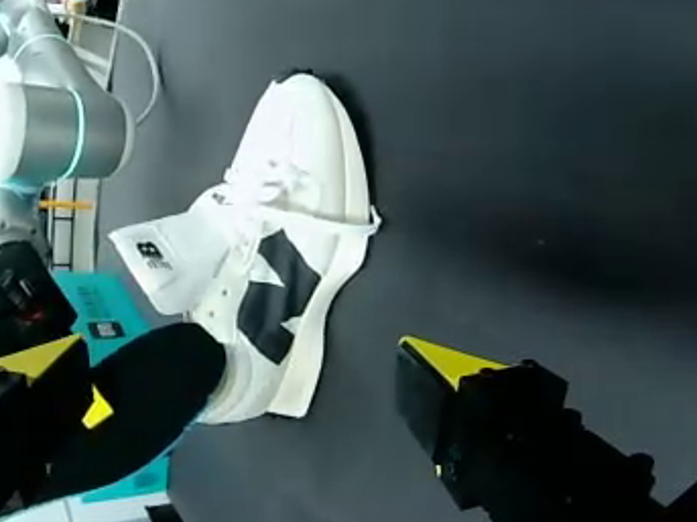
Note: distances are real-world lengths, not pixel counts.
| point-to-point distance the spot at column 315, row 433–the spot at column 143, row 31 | 78.6 centimetres. |
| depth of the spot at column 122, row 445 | 23.1 centimetres. |
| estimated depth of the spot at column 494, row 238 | 24.0 centimetres. |
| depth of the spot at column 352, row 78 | 30.9 centimetres. |
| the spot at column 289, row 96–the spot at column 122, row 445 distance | 26.1 centimetres. |
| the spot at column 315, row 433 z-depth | 35.9 centimetres. |
